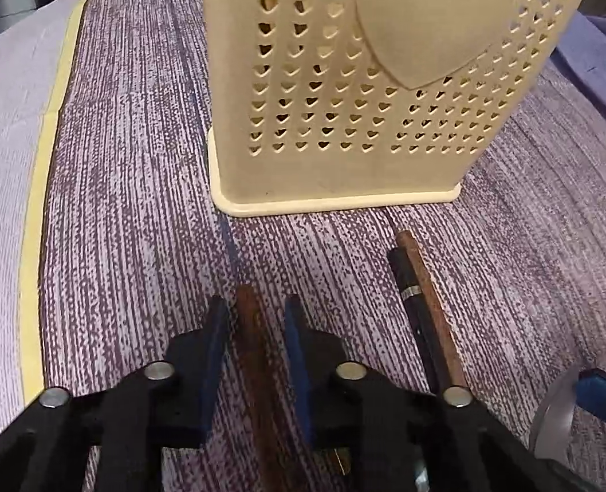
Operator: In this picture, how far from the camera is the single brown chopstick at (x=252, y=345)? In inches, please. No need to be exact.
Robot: 5 in.
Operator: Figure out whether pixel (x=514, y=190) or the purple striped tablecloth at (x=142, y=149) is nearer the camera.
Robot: The purple striped tablecloth at (x=142, y=149).
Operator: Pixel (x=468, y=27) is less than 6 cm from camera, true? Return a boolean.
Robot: False
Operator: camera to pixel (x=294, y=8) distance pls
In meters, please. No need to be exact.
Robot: 0.07 m.
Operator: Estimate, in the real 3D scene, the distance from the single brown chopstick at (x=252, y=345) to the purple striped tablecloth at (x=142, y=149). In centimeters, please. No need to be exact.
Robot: 11 cm.
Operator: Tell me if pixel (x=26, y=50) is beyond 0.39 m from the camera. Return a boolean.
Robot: False
